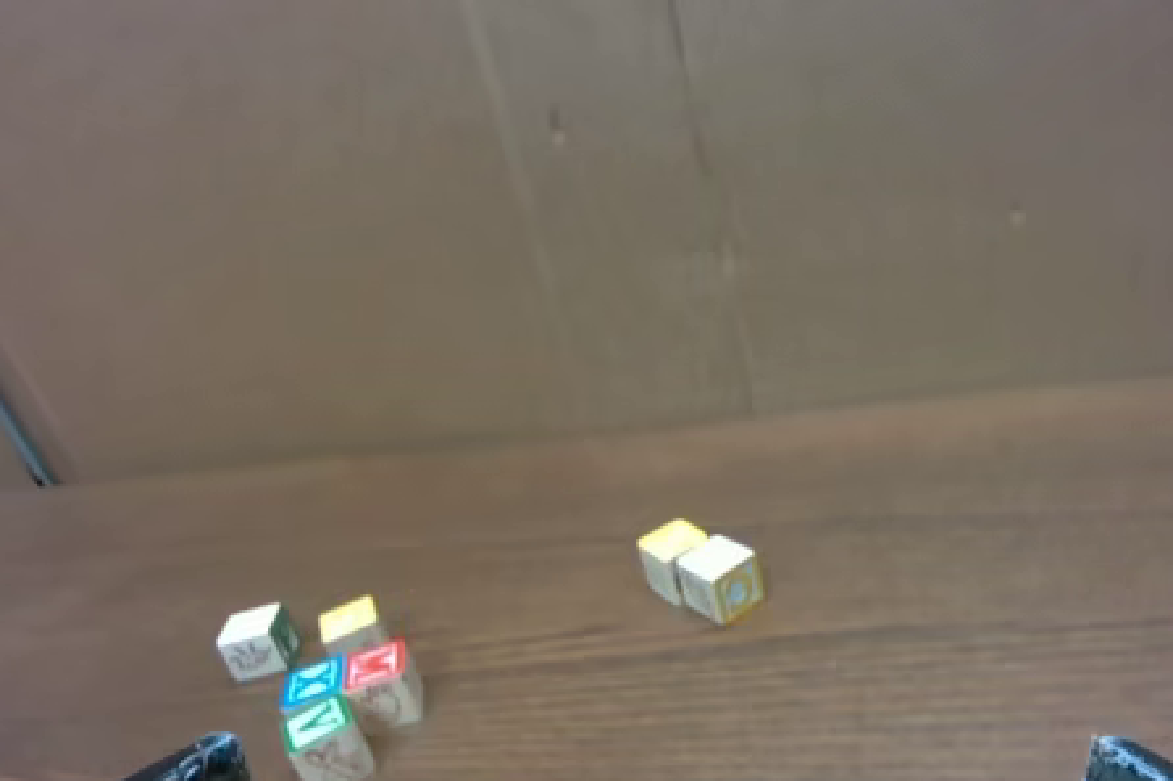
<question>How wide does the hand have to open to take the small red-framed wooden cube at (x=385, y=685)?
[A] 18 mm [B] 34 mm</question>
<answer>B</answer>
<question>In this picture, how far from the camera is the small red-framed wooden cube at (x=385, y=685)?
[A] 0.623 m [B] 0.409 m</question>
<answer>B</answer>
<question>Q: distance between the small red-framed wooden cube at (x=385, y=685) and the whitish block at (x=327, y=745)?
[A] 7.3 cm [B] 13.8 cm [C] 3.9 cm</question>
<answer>C</answer>
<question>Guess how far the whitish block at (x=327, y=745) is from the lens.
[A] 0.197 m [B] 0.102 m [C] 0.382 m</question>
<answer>C</answer>
